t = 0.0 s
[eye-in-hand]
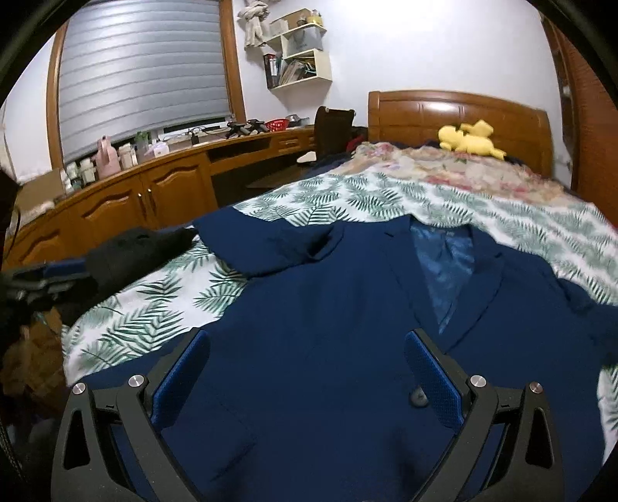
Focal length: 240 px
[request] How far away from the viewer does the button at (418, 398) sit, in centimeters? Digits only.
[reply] 18.6
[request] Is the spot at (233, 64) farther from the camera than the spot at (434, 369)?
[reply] yes
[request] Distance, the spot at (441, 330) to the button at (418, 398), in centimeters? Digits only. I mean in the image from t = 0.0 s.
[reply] 10.6
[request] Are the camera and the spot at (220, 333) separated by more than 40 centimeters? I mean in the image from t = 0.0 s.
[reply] no
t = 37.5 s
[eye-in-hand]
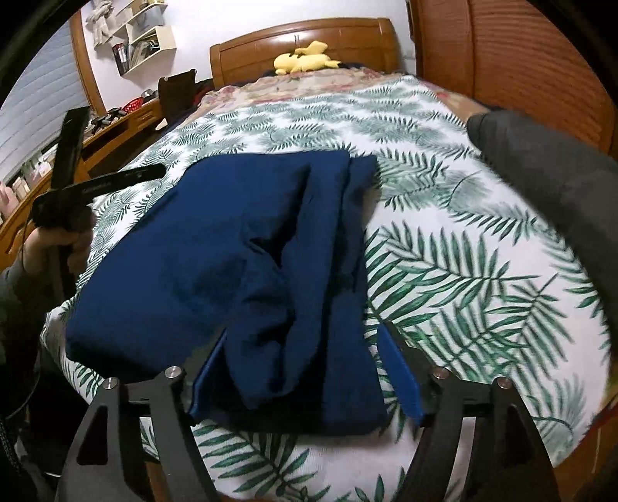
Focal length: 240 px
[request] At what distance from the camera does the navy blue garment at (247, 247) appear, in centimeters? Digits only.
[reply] 15.0
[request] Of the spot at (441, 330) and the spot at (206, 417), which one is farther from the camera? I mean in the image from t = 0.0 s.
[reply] spot at (441, 330)
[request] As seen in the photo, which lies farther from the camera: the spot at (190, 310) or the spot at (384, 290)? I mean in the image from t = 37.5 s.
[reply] spot at (384, 290)
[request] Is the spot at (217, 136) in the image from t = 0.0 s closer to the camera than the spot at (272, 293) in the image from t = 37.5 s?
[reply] no
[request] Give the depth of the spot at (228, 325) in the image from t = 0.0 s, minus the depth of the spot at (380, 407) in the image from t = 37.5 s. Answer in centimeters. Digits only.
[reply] 22.4
